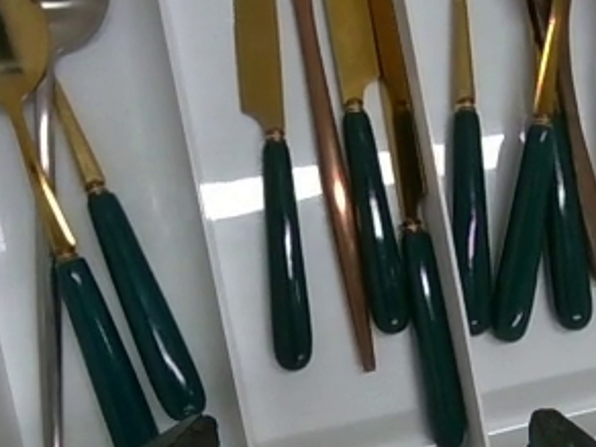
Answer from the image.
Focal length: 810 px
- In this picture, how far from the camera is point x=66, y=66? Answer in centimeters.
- approx. 30cm
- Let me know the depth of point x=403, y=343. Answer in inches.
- approx. 12in
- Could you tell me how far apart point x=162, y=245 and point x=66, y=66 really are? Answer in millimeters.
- approx. 69mm
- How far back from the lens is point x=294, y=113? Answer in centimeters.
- approx. 30cm
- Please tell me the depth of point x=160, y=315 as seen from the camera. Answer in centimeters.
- approx. 28cm
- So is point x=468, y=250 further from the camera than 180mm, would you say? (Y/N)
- Y
